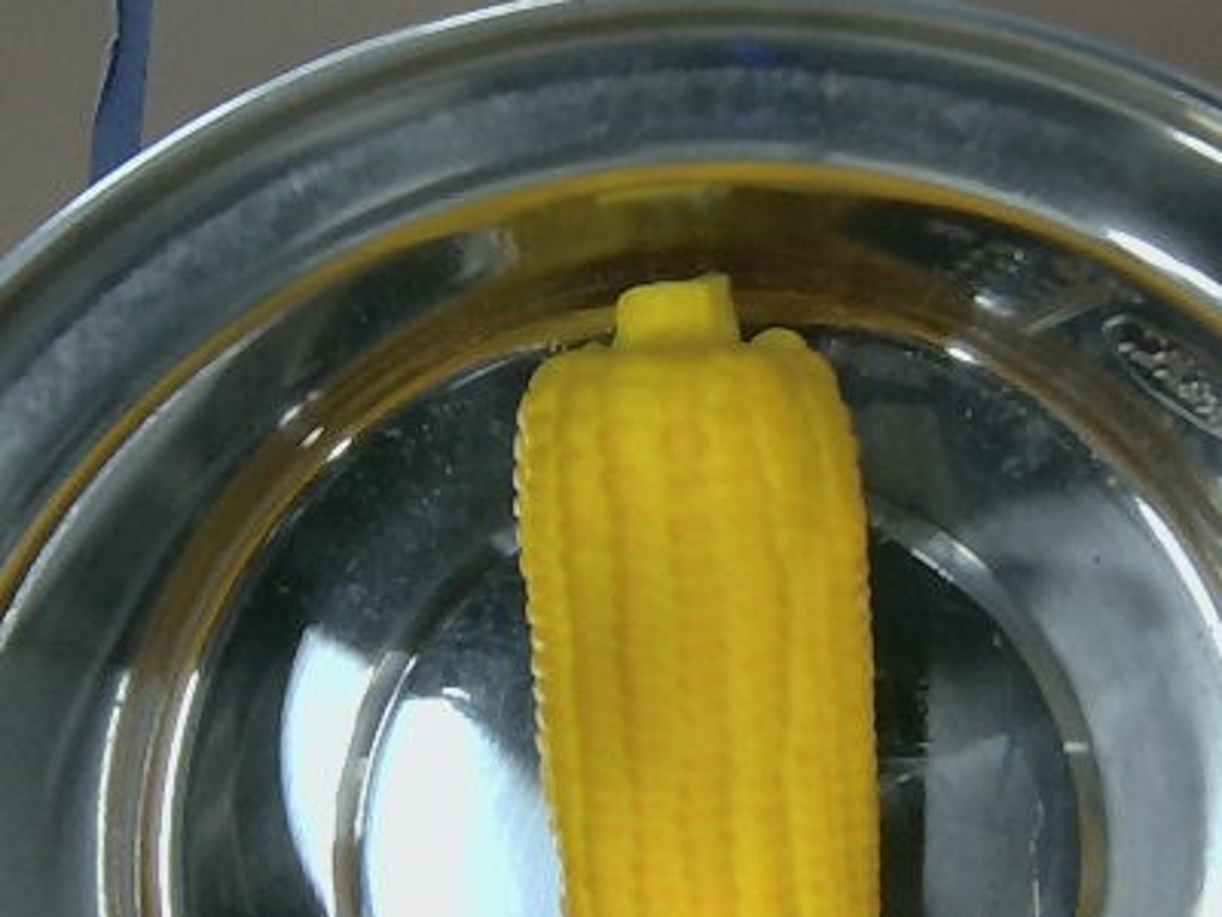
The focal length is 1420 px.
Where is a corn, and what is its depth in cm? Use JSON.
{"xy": [688, 478], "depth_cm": 18.9}
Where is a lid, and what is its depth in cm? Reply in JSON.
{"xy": [123, 692], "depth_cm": 21.0}
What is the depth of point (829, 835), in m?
0.198
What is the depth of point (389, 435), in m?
0.227
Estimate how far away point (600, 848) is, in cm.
19.9
